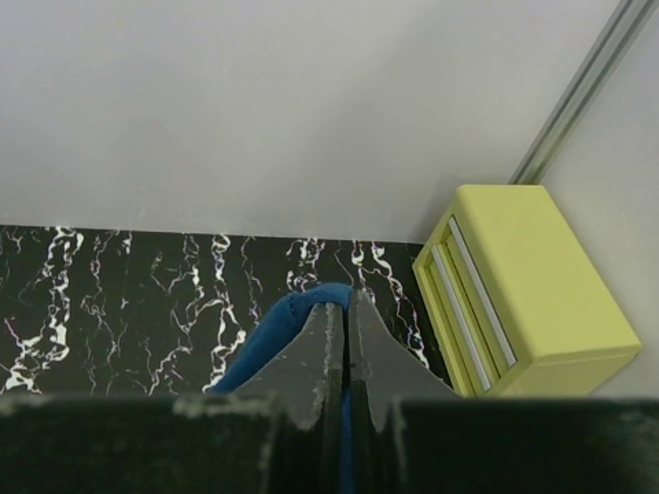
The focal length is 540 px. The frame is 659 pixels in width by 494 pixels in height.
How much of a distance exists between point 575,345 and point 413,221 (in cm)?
35.7

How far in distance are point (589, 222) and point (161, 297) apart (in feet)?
1.936

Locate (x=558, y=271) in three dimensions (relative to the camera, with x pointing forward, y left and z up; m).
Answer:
(0.671, -0.291, -0.031)

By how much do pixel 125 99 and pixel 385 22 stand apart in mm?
318

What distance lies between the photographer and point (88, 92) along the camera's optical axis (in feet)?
2.053

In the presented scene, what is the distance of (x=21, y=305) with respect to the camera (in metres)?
0.686

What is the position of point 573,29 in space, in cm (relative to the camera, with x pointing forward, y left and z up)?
(65.4, -30.7, 27.4)

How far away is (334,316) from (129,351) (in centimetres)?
62.0

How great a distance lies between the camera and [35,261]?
0.731m

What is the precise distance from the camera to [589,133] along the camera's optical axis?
71.5 centimetres

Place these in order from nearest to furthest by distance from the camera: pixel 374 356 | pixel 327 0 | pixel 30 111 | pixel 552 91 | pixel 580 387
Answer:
pixel 374 356
pixel 327 0
pixel 30 111
pixel 580 387
pixel 552 91

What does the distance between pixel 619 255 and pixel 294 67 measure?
467mm

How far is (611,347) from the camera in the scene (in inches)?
23.92

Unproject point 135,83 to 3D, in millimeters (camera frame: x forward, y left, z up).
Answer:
(625, 225, 190)

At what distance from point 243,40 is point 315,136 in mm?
165

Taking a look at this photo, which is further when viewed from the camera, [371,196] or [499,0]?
[371,196]

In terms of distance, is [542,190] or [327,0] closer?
[327,0]

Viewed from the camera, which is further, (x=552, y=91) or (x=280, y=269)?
(x=280, y=269)

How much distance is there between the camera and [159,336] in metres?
0.701

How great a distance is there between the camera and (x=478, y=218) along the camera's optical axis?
71.7 centimetres

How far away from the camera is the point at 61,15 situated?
0.554 metres

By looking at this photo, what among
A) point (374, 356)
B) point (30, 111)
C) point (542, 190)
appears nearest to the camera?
point (374, 356)

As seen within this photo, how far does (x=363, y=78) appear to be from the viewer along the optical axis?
666mm
